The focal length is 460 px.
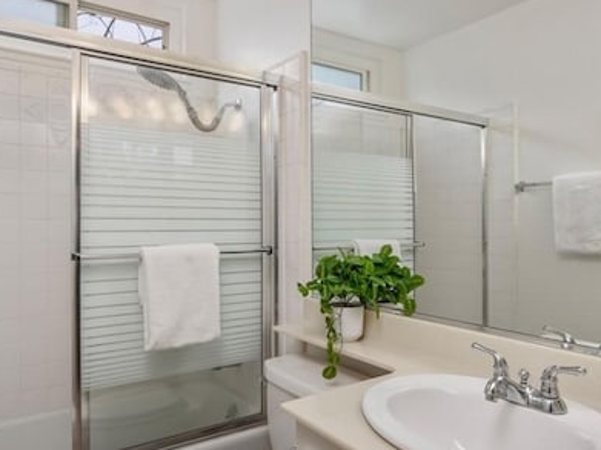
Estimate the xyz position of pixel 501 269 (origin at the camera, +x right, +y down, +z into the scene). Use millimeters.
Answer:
(539, 120, 1248)

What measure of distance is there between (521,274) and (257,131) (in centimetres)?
119

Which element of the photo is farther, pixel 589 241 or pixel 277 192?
pixel 277 192

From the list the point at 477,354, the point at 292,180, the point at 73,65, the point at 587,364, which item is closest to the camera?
the point at 587,364

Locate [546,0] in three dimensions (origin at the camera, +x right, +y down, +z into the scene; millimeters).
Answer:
(608, -556, 1155)

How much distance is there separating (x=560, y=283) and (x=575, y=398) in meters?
0.27

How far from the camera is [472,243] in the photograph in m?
1.33

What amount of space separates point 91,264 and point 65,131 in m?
0.90

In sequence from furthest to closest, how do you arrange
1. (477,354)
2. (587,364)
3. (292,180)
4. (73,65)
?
(292,180) > (73,65) > (477,354) > (587,364)

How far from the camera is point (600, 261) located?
1.06 metres

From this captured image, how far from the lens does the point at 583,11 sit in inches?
42.4

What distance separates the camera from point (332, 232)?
1779mm

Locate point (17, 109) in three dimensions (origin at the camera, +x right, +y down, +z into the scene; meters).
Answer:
(-1.28, -0.52, 2.03)

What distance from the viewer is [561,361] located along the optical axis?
103 centimetres

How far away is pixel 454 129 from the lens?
1.38 metres

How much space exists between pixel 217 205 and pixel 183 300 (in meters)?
0.40

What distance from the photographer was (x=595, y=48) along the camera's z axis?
1056 millimetres

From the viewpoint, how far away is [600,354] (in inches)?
40.1

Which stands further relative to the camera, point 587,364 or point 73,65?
point 73,65

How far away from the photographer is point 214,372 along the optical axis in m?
1.89

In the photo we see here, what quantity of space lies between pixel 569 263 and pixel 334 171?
902mm

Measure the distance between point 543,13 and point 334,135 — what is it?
810 mm

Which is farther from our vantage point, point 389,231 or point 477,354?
point 389,231
